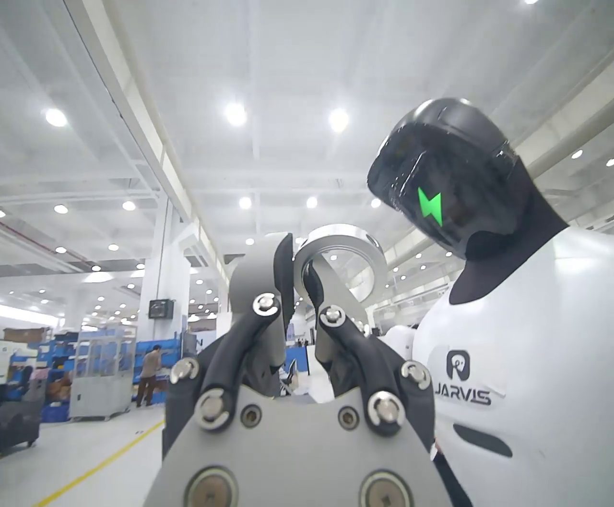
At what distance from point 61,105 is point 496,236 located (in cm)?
564.3

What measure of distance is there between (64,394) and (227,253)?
5.194 m

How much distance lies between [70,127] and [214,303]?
5.820m

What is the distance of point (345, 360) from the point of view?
3.14 inches

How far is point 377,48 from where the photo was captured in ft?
10.917

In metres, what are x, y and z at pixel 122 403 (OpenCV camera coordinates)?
(-3.770, 3.111, 4.605)

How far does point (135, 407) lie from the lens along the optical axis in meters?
4.929

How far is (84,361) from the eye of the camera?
4.537 meters

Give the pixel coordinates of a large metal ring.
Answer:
(346,236)

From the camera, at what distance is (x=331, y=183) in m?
5.632

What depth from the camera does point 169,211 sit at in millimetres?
5628

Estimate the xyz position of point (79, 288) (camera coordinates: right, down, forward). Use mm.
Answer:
(-6439, 936, 6358)

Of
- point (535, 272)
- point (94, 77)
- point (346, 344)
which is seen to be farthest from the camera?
point (94, 77)

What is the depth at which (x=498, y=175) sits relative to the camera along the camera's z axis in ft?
0.880

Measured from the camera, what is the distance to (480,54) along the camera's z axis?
11.226ft

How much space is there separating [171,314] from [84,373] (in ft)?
7.039

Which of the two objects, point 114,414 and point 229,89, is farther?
point 114,414

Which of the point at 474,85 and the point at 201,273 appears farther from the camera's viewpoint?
the point at 201,273
